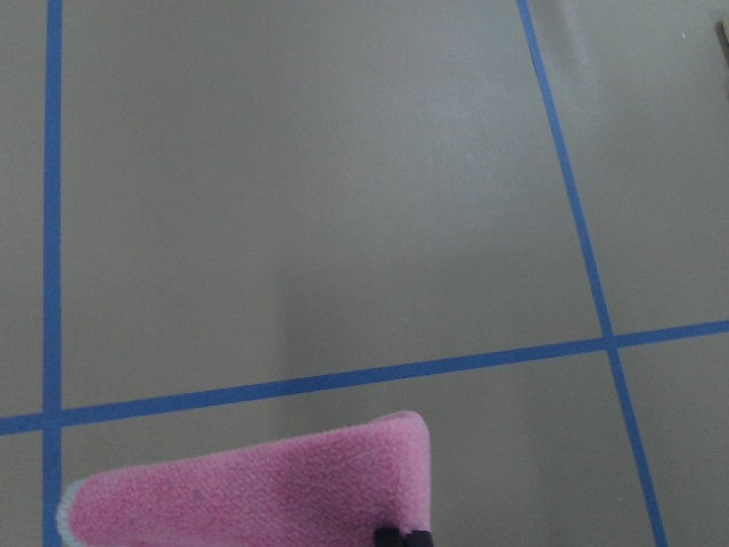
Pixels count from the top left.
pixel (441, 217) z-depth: 0.42 m
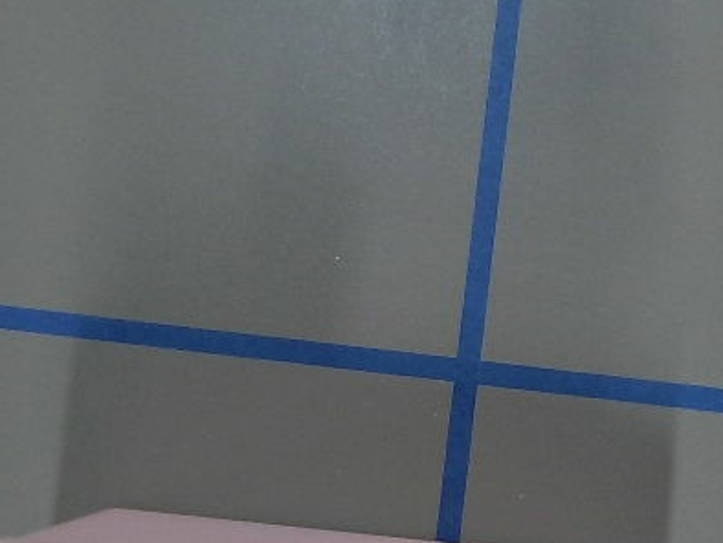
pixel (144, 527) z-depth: 0.32 m
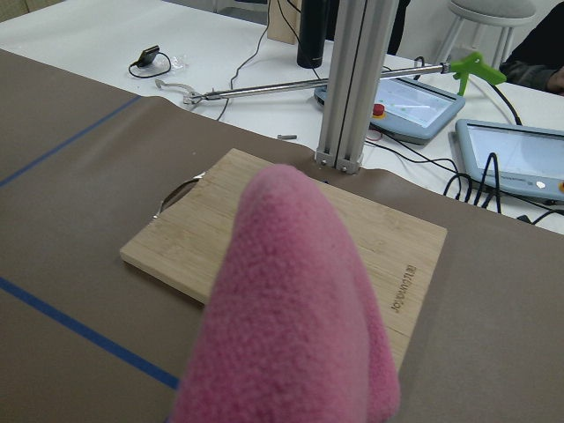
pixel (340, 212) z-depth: 0.54 m
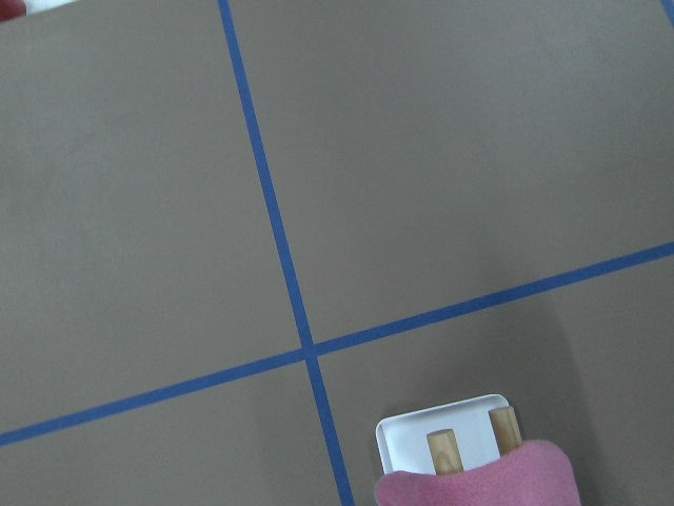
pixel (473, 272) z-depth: 0.41 m
